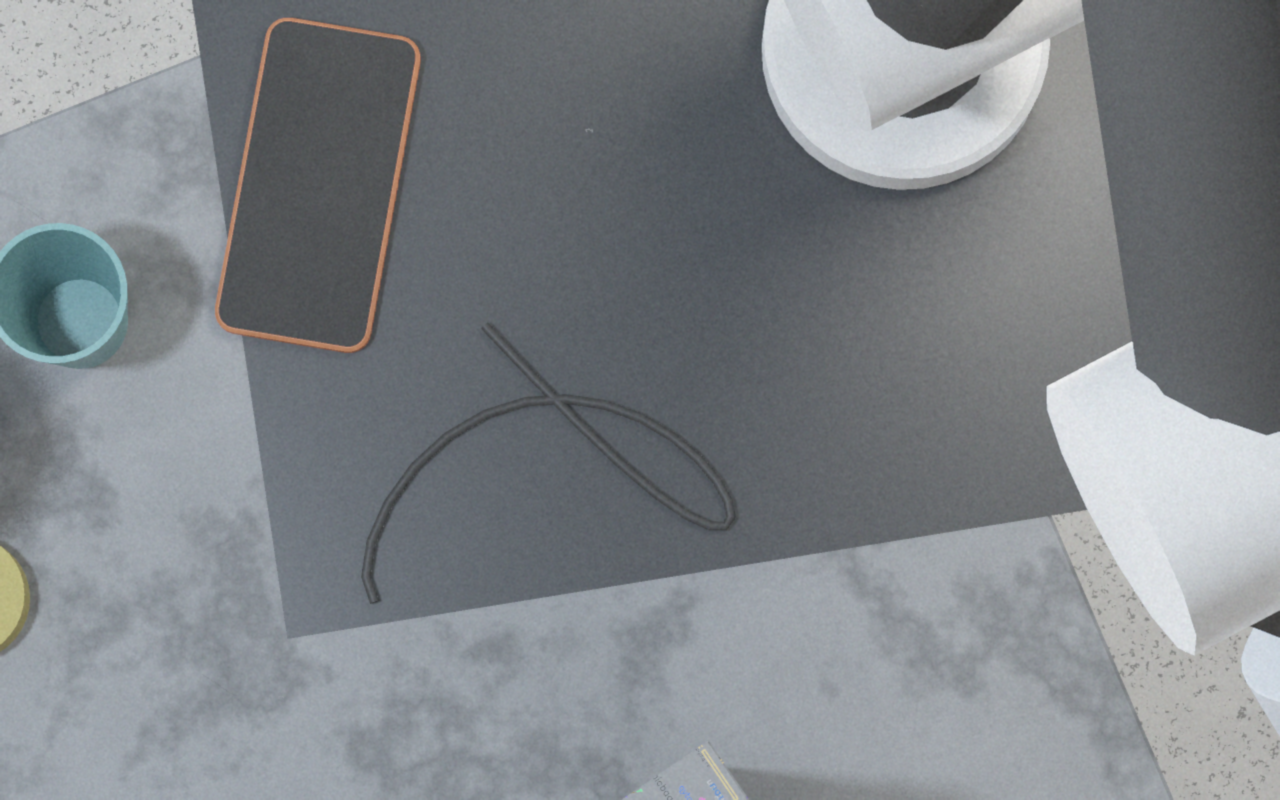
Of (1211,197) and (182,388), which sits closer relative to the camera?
(1211,197)

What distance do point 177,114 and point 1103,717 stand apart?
536 millimetres

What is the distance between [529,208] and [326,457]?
15.6 cm

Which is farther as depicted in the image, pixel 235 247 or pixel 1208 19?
pixel 235 247

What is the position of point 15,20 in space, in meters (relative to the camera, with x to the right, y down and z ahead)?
(-0.414, -0.251, 2.660)

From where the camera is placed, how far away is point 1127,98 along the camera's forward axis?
128.2cm

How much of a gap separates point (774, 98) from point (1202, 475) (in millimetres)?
645

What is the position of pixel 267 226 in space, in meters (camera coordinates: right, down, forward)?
(-0.180, -0.084, 1.945)

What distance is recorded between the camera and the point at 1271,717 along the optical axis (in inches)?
58.48

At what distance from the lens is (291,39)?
1.958 metres

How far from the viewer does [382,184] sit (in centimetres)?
194.8

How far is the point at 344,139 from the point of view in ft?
6.402

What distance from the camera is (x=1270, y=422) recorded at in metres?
1.336

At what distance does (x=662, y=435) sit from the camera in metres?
1.936

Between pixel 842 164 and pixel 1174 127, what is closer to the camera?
pixel 1174 127

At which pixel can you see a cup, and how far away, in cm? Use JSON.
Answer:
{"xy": [62, 296], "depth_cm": 194.4}

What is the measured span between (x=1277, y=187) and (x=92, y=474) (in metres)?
0.807

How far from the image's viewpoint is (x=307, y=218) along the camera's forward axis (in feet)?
6.384
